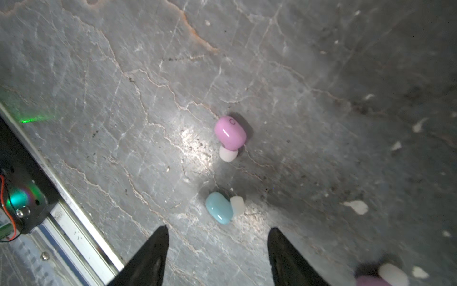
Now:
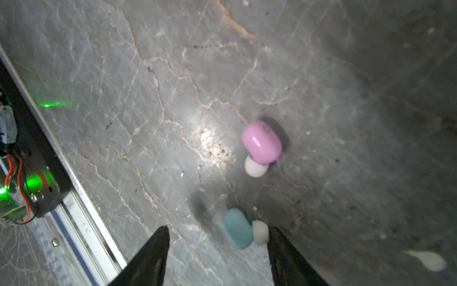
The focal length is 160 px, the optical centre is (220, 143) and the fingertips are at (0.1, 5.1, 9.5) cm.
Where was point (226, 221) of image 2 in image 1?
[209, 204]
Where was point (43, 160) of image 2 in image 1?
[28, 174]
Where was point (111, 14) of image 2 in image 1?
[91, 33]
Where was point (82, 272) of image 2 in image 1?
[76, 281]
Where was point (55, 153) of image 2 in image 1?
[39, 167]
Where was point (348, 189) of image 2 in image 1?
[298, 162]
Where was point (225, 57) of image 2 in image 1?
[196, 66]
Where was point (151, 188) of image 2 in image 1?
[140, 186]
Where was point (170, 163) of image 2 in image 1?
[156, 161]
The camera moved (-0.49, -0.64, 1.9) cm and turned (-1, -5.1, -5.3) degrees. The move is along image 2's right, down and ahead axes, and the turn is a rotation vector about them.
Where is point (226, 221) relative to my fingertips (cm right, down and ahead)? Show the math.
Match in image 1: (209, 204)
Lens distortion: small
With the camera's turn undone = (209, 204) rotated by (1, 5.1, 5.3) degrees = (218, 200)
Shift in y = 200 − 221 = -21 px
Pixels from centre = 200 − 143 = 57 px
Depth = (focal length × move down − pixels from centre × move ahead) / shift = (160 × (-0.64) − 57 × 1.9) / (-21) = (-102.4 − 108.3) / (-21) = -210.7 / (-21) = 10.0 cm
Right of the camera ≈ 0.4 cm
Down from the camera ≈ 4.5 cm
Offset = (right, down, depth) − fingertips = (0.4, 4.5, 10.0) − (0.1, 5.1, 9.5) = (0.3, -0.6, 0.5) cm
Between the fingers? maybe
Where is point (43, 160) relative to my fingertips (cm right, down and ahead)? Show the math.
Match in image 1: (28, 174)
Lens distortion: small, but non-square pixels can throw off triangulation
Depth ≈ 15.1 cm
Right of the camera = (x − centre x) × depth / focal length = (43 − 220) × 15.1 / 160 = -16.7 cm
Down from the camera = (y − centre y) × depth / focal length = (160 − 143) × 15.1 / 160 = 1.6 cm
Offset = (right, down, depth) − fingertips = (-16.7, 1.6, 15.1) − (0.1, 5.1, 9.5) = (-16.8, -3.5, 5.6) cm
Between the fingers? no
